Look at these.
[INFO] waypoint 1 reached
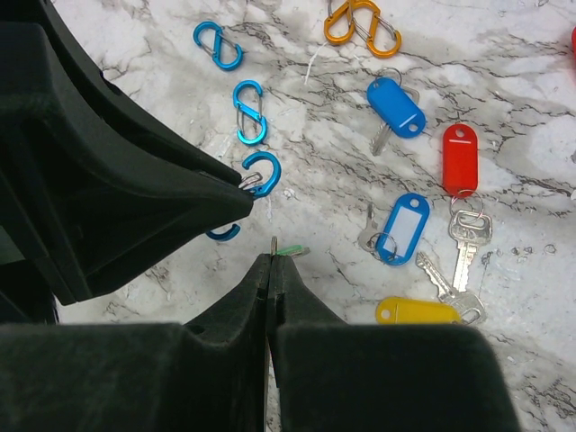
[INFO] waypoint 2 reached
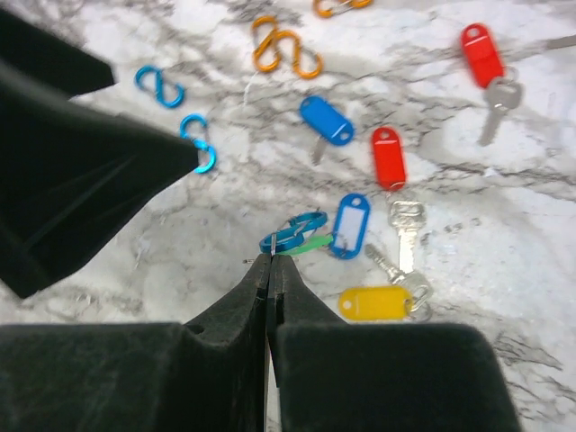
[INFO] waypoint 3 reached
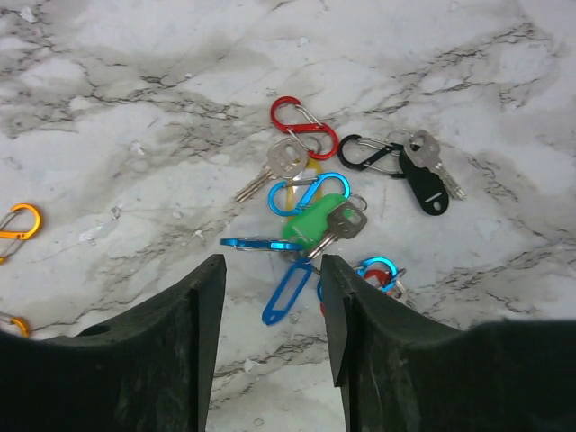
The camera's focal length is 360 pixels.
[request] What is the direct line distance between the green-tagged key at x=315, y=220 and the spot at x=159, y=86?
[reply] Approx. 0.138 metres.
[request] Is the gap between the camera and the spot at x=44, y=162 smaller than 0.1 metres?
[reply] No.
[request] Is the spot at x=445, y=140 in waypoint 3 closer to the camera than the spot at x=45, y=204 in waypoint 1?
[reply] No.
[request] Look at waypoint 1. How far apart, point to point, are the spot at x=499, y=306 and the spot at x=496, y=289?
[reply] Approx. 0.009 metres.
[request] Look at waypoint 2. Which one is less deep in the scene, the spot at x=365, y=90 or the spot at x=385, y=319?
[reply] The spot at x=385, y=319.
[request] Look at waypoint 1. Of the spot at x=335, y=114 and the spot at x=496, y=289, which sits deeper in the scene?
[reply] The spot at x=335, y=114.
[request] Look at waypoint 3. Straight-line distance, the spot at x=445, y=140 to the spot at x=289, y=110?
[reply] Approx. 0.104 metres.
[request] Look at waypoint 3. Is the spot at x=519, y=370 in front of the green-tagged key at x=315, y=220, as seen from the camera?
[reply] Yes.
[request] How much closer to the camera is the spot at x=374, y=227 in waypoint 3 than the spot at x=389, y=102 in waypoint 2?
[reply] 0.038 metres.
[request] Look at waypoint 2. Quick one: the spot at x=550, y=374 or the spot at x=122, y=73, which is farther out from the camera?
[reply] The spot at x=122, y=73.
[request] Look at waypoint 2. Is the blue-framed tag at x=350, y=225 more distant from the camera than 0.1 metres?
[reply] Yes.
